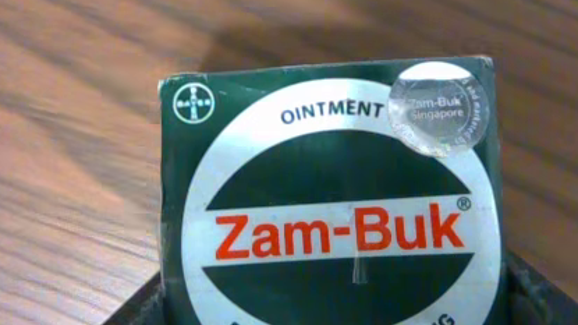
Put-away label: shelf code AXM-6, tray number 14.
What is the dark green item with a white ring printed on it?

A Zam-Buk ointment box

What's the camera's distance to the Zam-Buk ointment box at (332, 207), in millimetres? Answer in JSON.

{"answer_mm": 78}

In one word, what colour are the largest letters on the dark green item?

Red

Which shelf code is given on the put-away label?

The shelf code is AXM-6.

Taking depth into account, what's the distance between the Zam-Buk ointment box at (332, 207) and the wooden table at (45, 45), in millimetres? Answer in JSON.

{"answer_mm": 86}

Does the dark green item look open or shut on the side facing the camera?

It looks shut on the side facing the camera.

